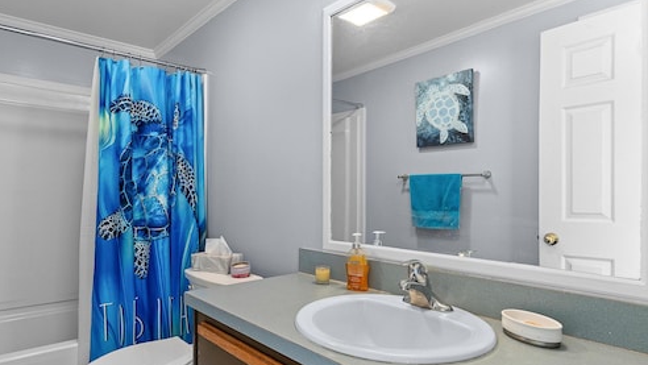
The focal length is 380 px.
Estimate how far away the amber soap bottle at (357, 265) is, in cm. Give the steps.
Edge pixels: (357, 232), (357, 291)
True span: about 20.8 cm
Span in the image = 291 - 232 = 59 px
Distance = focal length * true span / span in the image = 380 * 20.8 / 59 = 134.0 cm
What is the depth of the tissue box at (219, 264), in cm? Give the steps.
Edge pixels: (190, 259), (242, 260)
True span: about 27.0 cm
Span in the image = sqrt((242 - 190)^2 + (260 - 259)^2) = 52 px
Distance = focal length * true span / span in the image = 380 * 27.0 / 52 = 197.3 cm
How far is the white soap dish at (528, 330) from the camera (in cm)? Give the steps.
Edge pixels: (501, 320), (563, 335)
True span: about 14.7 cm
Span in the image = sqrt((563 - 501)^2 + (335 - 320)^2) = 64 px
Distance = focal length * true span / span in the image = 380 * 14.7 / 64 = 87.3 cm
